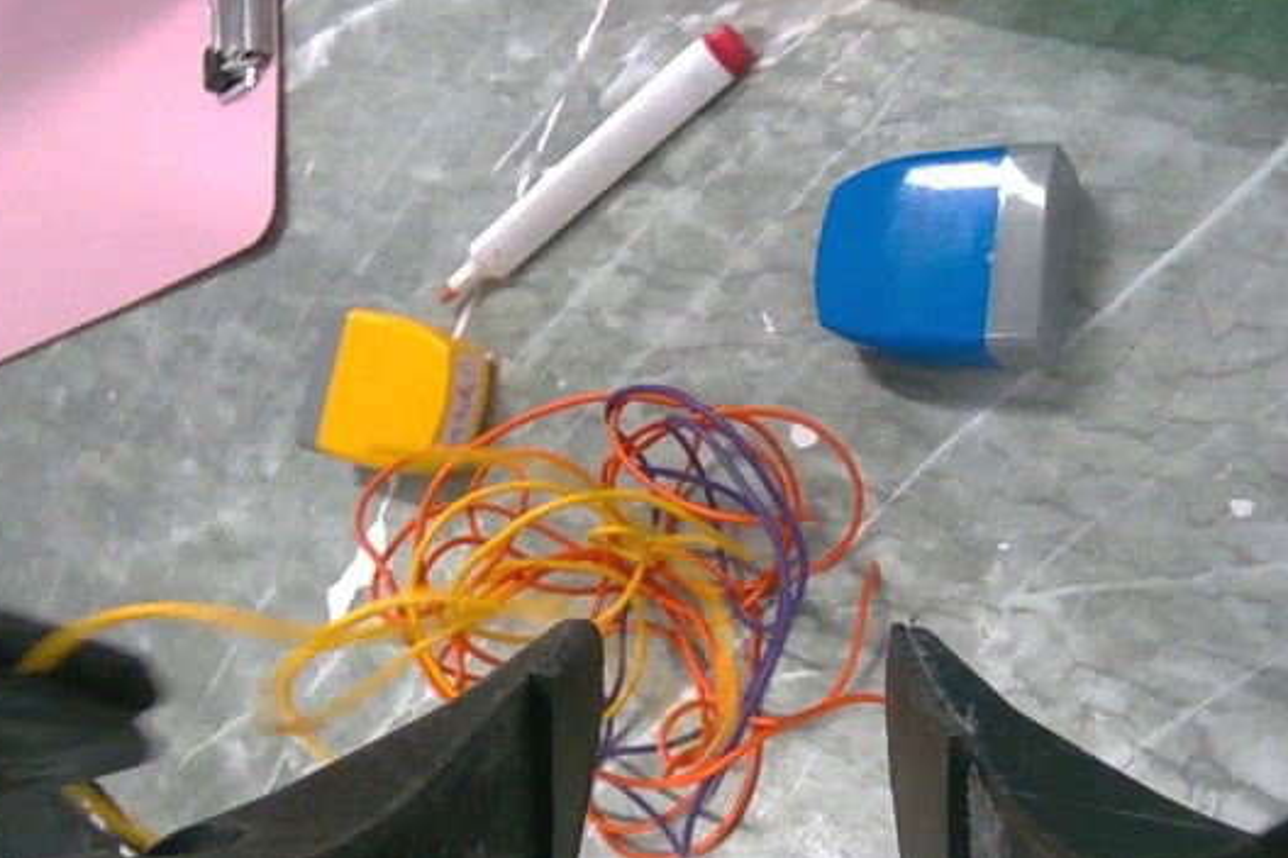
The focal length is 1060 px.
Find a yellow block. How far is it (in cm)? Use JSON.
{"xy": [401, 388], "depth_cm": 28.8}
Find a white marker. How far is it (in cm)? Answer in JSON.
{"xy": [708, 64], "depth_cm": 26.4}
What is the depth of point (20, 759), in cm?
14.6
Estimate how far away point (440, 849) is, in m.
0.079
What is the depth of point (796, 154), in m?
0.262
